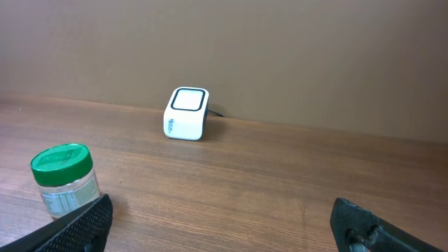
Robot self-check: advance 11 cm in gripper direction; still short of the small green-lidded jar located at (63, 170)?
Yep
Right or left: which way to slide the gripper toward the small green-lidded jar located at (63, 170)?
Left
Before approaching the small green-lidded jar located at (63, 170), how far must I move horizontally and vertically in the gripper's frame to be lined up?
18.8 cm left, then 8.8 cm down
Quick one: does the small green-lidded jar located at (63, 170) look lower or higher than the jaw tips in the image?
Higher
